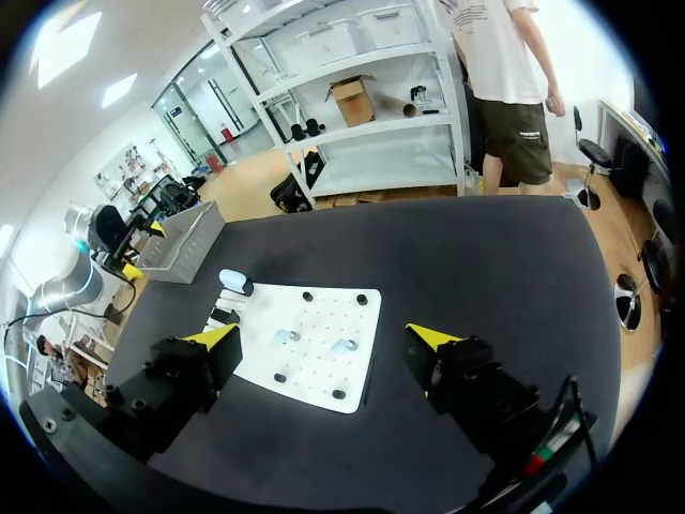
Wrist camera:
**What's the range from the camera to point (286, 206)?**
About 1.82 m

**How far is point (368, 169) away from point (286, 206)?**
About 0.72 m

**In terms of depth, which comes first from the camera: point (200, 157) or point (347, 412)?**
Point (347, 412)

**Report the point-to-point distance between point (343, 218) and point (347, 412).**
About 0.32 m

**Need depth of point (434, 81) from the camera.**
About 1.12 m

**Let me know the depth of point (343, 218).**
About 0.42 m

